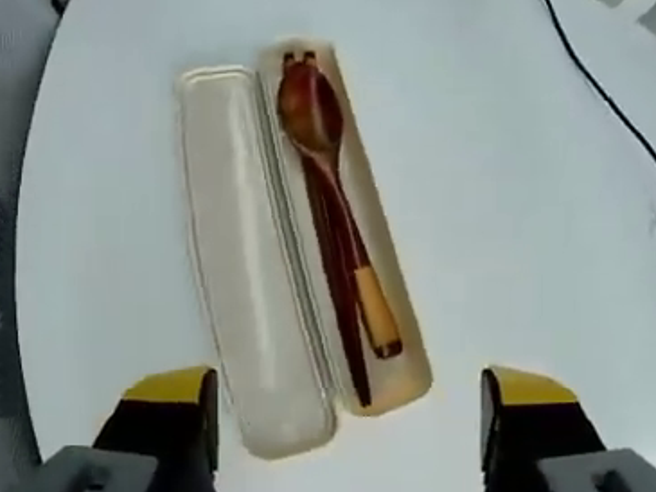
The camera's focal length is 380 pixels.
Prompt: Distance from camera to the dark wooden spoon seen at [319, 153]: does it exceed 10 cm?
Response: yes

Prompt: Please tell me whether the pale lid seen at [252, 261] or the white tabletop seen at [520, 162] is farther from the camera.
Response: the white tabletop

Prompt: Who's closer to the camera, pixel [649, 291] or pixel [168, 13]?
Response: pixel [168, 13]

